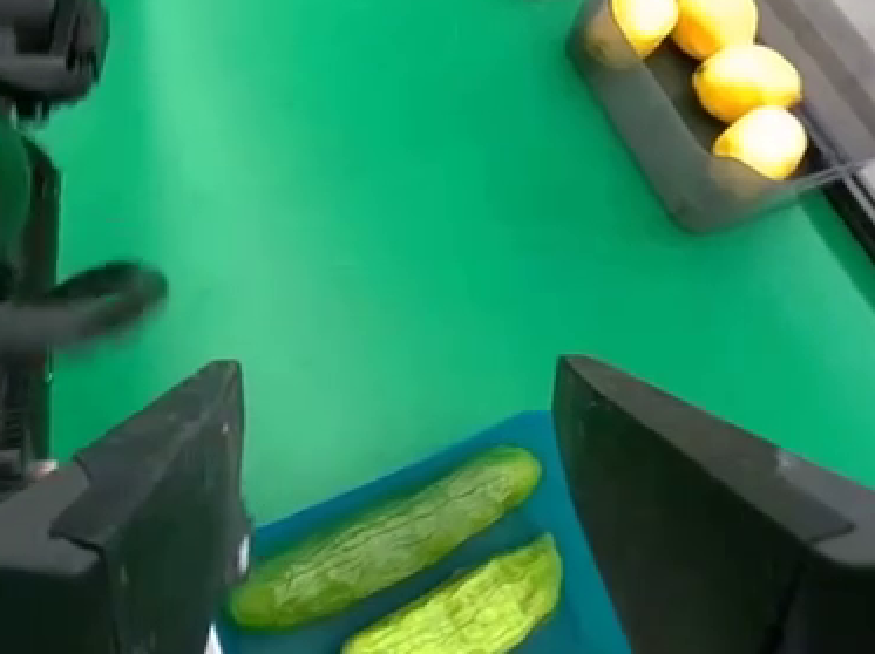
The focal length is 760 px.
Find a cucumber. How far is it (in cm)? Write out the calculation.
Position in the image: (402, 537)
Edge pixels: (234, 617), (540, 469)
Size in the image = √((540 - 234)² + (617 - 469)²) = 340 px
Physical size ≈ 16.6 cm
Distance from the camera = focal length × physical size / size in the image = 760 × 16.6 / 340 = 37.1 cm
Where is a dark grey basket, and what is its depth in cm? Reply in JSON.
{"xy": [859, 116], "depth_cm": 49.6}
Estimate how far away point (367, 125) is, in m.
0.509
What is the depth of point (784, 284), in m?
0.501
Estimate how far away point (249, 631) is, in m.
0.355
